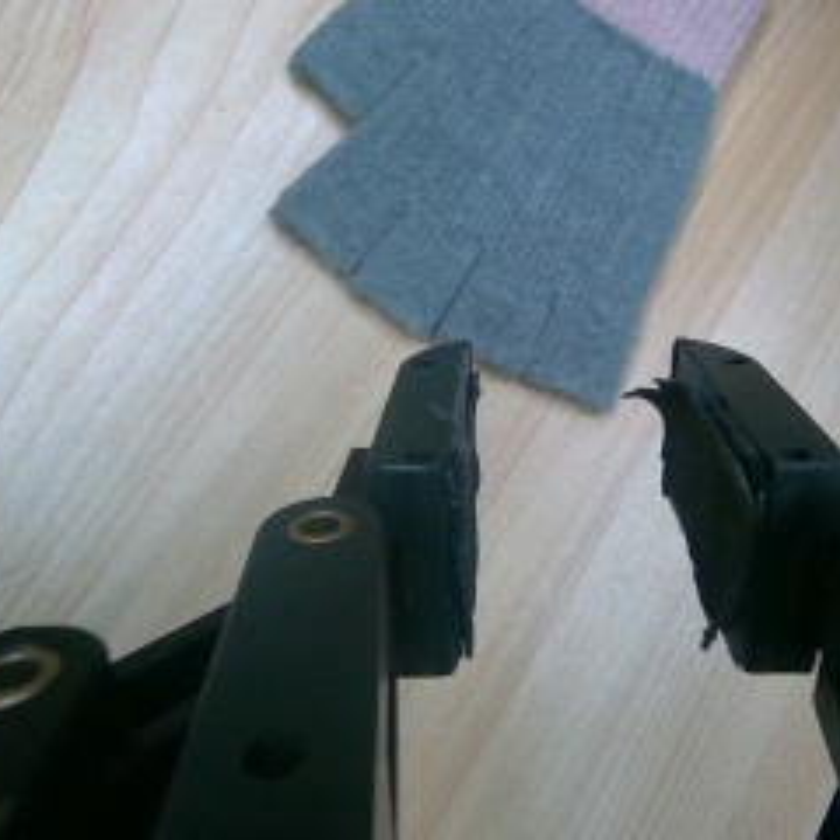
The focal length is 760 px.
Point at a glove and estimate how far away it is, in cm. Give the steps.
Location: (516, 173)
Endpoints: (293, 64), (683, 209)
Apparent span = sqrt((683 - 293)^2 + (209 - 64)^2) = 416 px
True span: about 11.1 cm
Distance from the camera = focal length * true span / apparent span = 760 * 11.1 / 416 = 20.3 cm
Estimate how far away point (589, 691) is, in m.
0.179
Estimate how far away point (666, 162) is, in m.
0.213
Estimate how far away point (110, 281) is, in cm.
17.6
